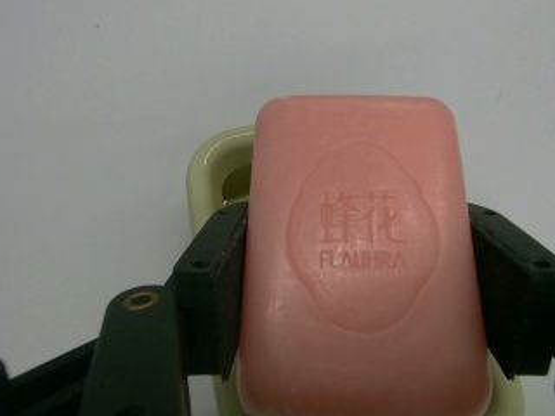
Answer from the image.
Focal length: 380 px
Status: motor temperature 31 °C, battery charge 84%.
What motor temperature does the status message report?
31 °C
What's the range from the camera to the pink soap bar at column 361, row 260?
Roughly 7.0 centimeters
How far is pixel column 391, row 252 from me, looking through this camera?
Roughly 7.0 centimeters
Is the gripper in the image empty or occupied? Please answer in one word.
Occupied
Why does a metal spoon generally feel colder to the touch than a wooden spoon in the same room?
Metal conducts heat away from the hand more quickly than wood does.
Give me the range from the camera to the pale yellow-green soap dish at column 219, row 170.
Roughly 14.0 centimeters
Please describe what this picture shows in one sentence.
A dark two-fingered gripper is holding a pink bar of soap above a pale yellow-green dish on a plain light surface.
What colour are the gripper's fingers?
Very dark, nearly black
